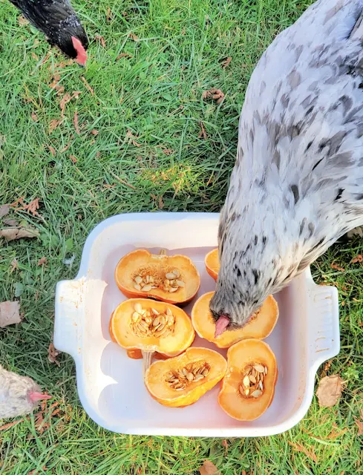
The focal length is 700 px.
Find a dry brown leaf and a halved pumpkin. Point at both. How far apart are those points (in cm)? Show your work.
Dry brown leaf: pixel (329, 390), depth: about 76.6 cm
Halved pumpkin: pixel (234, 335), depth: about 71.6 cm
Gap in the image plane: about 12.7 cm
Depth gap = 76.6 - 71.6 = 5.0 cm
Distance = sqrt(gap in the image plane^2 + depth gap^2) = sqrt(12.7^2 + 5.0^2) = 13.6 cm
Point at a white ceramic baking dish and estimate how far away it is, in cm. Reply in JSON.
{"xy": [123, 373], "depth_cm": 74.7}
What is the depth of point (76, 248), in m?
0.810
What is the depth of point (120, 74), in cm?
85.9
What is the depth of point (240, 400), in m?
0.698
